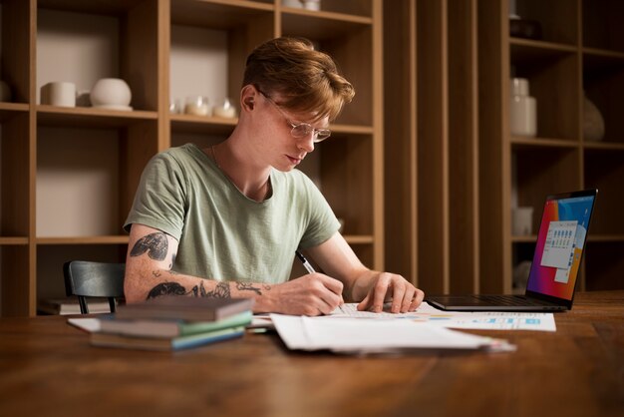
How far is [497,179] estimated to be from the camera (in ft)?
12.2

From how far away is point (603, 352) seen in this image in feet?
3.77

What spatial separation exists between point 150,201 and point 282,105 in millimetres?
415

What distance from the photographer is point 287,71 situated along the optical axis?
6.35 feet

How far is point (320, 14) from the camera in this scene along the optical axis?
3281 millimetres

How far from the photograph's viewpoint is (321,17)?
3297 millimetres

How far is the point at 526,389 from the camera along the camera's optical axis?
0.89 meters

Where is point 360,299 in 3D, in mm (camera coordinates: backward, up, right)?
(-2037, -241, 128)

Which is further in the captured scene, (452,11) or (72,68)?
(452,11)

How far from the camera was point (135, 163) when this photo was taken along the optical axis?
10.2ft

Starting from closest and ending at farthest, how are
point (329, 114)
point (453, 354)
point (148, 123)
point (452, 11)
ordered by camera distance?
point (453, 354), point (329, 114), point (148, 123), point (452, 11)

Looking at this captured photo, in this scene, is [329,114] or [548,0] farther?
[548,0]

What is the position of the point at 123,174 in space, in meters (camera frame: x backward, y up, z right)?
(-3.23, 0.14, -0.79)

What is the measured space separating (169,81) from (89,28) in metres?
0.41

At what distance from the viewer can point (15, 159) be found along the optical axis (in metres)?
2.92

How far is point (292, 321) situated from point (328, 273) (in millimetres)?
937

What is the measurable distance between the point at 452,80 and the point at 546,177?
2.59ft

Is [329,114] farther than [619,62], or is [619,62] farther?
[619,62]

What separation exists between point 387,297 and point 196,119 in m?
1.52

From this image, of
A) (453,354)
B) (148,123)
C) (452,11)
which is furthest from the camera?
(452,11)

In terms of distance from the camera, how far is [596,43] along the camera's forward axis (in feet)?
14.5

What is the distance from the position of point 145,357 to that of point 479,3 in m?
3.24

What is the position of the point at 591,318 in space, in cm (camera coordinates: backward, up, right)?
(-156, -22, 57)
